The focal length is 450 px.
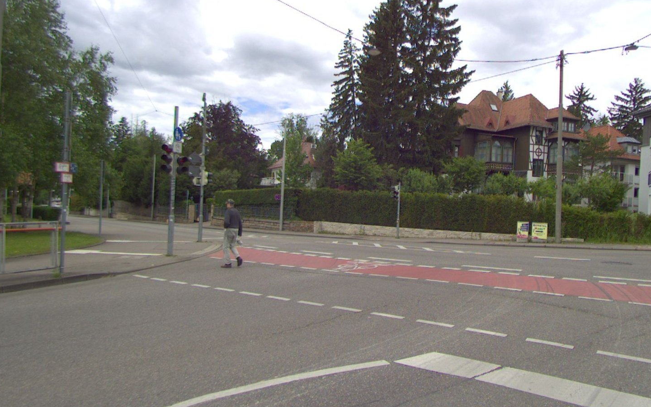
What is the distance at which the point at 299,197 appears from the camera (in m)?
35.0

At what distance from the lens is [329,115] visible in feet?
197

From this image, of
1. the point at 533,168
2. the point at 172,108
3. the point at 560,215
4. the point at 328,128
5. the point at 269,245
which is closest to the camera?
the point at 172,108

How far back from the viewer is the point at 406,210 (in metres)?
29.2

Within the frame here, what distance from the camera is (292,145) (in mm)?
60711

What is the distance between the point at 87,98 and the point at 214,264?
1419 centimetres

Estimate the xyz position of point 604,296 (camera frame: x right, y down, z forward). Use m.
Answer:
(4.59, 1.47, 7.03)

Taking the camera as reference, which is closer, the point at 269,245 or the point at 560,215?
the point at 269,245

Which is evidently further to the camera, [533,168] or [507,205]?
[533,168]

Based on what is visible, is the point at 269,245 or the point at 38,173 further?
the point at 38,173

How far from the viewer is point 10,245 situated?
44.0 ft

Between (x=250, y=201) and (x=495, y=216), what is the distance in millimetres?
21104

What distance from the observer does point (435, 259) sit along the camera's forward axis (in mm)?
11970

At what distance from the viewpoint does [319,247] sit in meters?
15.5

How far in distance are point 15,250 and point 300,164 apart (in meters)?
48.9

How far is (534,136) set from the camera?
4993 centimetres

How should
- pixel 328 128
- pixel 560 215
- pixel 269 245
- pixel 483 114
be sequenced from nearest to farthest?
pixel 269 245, pixel 560 215, pixel 483 114, pixel 328 128

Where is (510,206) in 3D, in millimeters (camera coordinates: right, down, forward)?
(11065, 169, 25956)

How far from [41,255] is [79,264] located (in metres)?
2.37

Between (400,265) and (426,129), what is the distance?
32.7 meters

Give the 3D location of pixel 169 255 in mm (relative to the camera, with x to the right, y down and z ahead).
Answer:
(-4305, 1390, 12659)

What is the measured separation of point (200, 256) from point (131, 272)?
266 cm

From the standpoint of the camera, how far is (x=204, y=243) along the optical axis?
53.9ft
